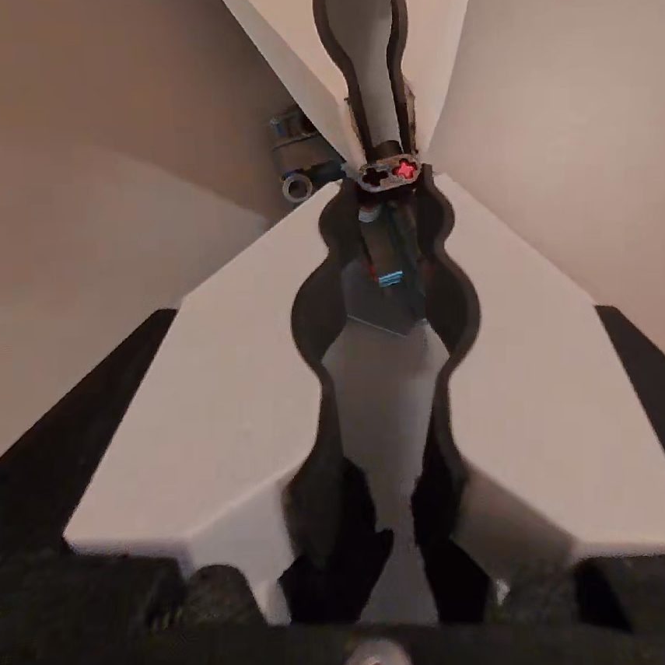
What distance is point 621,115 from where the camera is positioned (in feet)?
0.561

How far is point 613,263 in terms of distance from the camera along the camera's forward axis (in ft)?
0.547

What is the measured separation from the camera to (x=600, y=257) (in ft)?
0.548

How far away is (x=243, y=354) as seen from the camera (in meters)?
0.088

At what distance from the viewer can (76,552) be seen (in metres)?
0.068

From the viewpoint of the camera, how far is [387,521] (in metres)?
0.162

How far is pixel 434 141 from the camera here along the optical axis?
17.1 cm

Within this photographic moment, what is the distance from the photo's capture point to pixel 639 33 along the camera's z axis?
0.174m

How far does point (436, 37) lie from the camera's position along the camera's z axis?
128 millimetres
